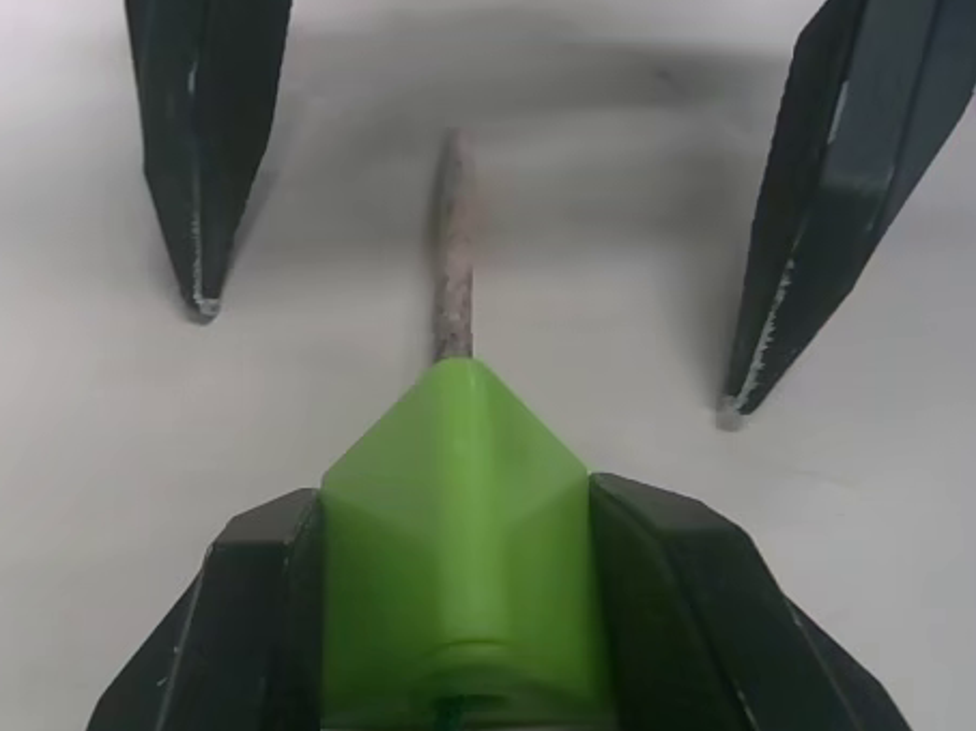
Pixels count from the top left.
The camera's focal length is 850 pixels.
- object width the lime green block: 2.7 cm
